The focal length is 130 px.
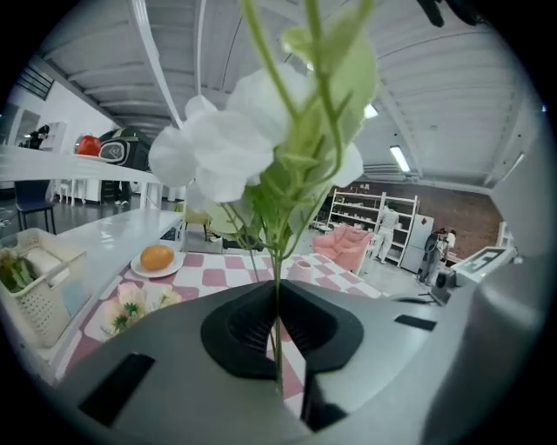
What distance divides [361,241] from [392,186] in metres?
3.39

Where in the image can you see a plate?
[140,266]

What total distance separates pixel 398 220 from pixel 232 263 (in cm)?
459.1

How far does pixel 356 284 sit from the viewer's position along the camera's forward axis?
1.353 feet

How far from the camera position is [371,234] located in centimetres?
166.1

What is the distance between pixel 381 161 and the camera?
3.13 meters

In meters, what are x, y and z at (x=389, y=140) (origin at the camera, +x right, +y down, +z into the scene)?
(2.511, -1.713, 2.107)

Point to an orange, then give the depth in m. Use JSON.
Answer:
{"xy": [157, 256], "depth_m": 0.261}

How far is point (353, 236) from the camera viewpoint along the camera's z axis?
6.071 feet

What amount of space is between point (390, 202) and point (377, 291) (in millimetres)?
4509

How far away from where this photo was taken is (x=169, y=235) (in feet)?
5.39

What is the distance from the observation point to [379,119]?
5.473ft

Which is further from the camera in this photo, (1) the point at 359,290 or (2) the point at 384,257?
(2) the point at 384,257

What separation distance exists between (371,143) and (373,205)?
2139 millimetres

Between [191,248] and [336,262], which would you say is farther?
[191,248]

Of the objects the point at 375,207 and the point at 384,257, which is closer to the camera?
the point at 384,257

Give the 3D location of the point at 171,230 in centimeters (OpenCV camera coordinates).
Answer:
(-157.8, 20.2, 166.0)

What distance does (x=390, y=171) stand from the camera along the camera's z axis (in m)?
3.21

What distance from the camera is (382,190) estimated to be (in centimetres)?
367.5
